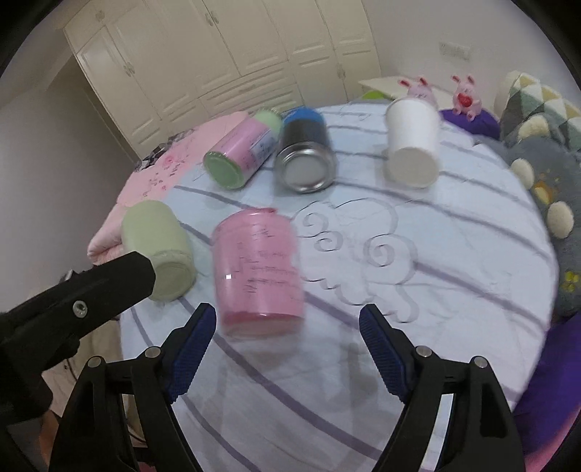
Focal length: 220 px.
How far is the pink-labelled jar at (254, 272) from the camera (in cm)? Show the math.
True span ~ 5.1 cm
Edges: (214, 277), (297, 267)
Span in pixels = sqrt((297 - 214)**2 + (277 - 267)**2) = 84 px
Depth = focal length * true span / span in pixels = 220 * 5.1 / 84 = 13.4 cm
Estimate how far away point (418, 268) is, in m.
0.145
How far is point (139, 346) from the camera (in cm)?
18.1
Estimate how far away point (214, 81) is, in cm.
136.5
